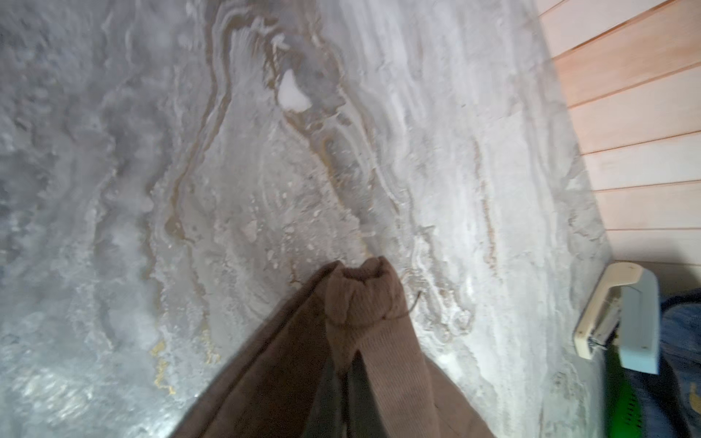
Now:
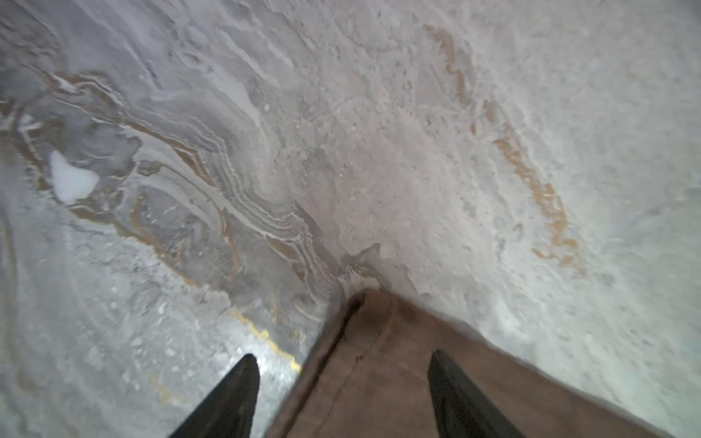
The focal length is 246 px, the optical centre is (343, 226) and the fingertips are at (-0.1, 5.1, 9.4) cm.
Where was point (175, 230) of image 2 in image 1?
[344, 166]
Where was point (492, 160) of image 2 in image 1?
[479, 208]
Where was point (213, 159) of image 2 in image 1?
[378, 138]
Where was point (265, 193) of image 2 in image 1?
[396, 171]
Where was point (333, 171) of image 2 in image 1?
[426, 178]
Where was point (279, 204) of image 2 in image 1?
[401, 181]
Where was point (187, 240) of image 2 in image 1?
[348, 175]
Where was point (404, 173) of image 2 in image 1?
[451, 196]
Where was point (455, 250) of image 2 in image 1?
[460, 244]
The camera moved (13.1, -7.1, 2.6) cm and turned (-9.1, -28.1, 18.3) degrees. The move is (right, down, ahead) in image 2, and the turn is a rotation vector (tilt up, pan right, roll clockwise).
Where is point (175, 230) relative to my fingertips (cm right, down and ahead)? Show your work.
In image 1: (344, 166)
Lens distortion: small
Without the rotation = (344, 166) rotated by (9.1, 28.1, -18.3) degrees = (446, 94)
Parallax in x = 446 − 175 = 271 px
Pixels from centre = 446 − 343 = 103 px
Depth = (focal length × move right − pixels from centre × move ahead) / parallax = (246 × 13.1 − 103 × 2.6) / 271 = (3222.6 − 267.8) / 271 = 2954.8 / 271 = 10.9 cm
Right of the camera = (x − centre x) × depth / focal length = (175 − 343) × 10.9 / 246 = -7.4 cm
Down from the camera = (y − centre y) × depth / focal length = (230 − 226) × 10.9 / 246 = 0.2 cm
From the fingertips = (right, down, depth) − fingertips = (-7.4, 0.2, 10.9) − (-0.1, 5.1, 9.4) = (-7.3, -4.9, 1.5) cm
Between the fingers? no
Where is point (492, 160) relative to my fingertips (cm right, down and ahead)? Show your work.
In image 1: (479, 208)
Lens distortion: small
Without the rotation = (479, 208) rotated by (9.1, 28.1, -18.3) degrees = (702, 45)
Parallax in x = 702 − 492 = 210 px
Pixels from centre = 702 − 343 = 359 px
Depth = (focal length × move right − pixels from centre × move ahead) / parallax = (246 × 13.1 − 359 × 2.6) / 210 = (3222.6 − 933.4) / 210 = 2289.2 / 210 = 10.9 cm
Right of the camera ≈ 6.6 cm
Down from the camera ≈ -2.7 cm
From the fingertips = (right, down, depth) − fingertips = (6.6, -2.7, 10.9) − (-0.1, 5.1, 9.4) = (6.7, -7.8, 1.5) cm
Between the fingers? no
